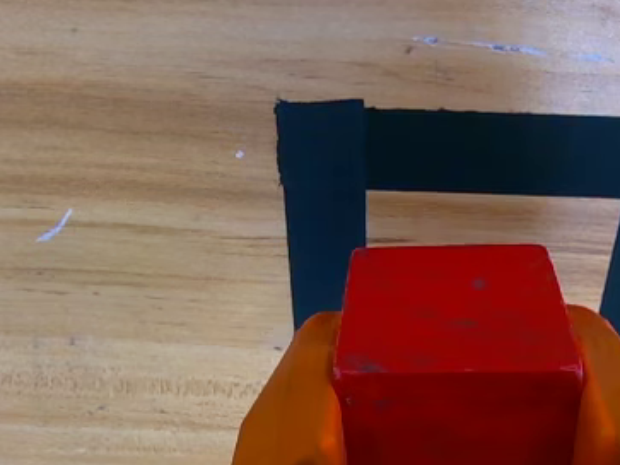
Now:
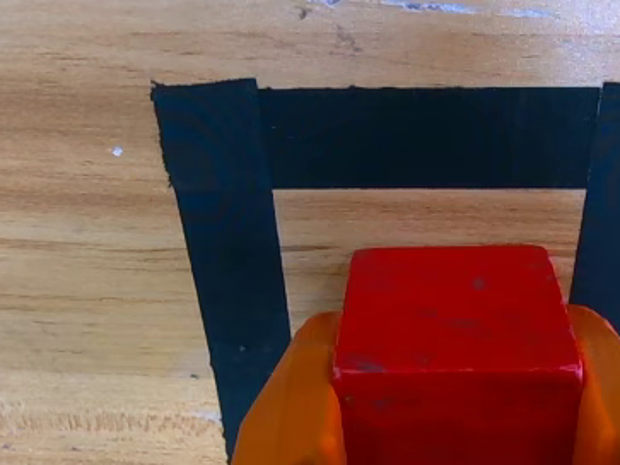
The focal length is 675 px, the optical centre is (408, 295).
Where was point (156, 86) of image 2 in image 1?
[280, 102]
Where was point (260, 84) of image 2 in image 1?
[367, 104]
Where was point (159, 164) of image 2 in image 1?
[273, 166]
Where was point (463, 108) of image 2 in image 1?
[530, 130]
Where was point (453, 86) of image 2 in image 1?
[524, 112]
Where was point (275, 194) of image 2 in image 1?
[368, 194]
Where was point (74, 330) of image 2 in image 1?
[178, 305]
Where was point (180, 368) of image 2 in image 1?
[266, 341]
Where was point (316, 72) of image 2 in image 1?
[414, 97]
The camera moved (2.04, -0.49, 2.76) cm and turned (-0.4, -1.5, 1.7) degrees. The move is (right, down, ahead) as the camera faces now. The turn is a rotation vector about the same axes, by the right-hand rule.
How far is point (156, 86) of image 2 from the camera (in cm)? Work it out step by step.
In image 1: (280, 102)
Lens distortion: small
Without the rotation = (280, 102) rotated by (0.4, 1.5, -1.7) degrees = (292, 101)
Shift in x = 292 − 156 = 136 px
Pixels from centre = 292 − 408 = -116 px
Depth = (focal length × move right − pixels from centre × move ahead) ÷ shift = (675 × 2.04 − (-116) × 2.76) ÷ 136 = (1377 − (-320.16)) ÷ 136 = 1697.16 ÷ 136 = 12.5 cm
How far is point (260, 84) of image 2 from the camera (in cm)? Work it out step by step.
In image 1: (367, 104)
Lens distortion: small
Without the rotation = (367, 104) rotated by (0.4, 1.5, -1.7) degrees = (379, 100)
Shift in x = 379 − 260 = 119 px
Pixels from centre = 379 − 408 = -29 px
Depth = (focal length × move right − pixels from centre × move ahead) ÷ shift = (675 × 2.04 − (-29) × 2.76) ÷ 119 = (1377 − (-80.04)) ÷ 119 = 1457.04 ÷ 119 = 12.2 cm
